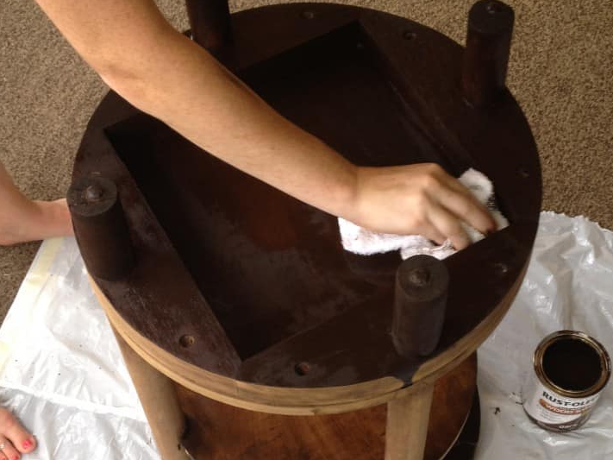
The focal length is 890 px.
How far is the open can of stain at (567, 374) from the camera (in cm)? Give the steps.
Opposite edges: (567, 330), (567, 431)
Actual span ≈ 9.8 cm
Span in pixels = 431 − 330 = 101 px
Depth = focal length × actual span / span in pixels = 890 × 9.8 / 101 = 86.4 cm
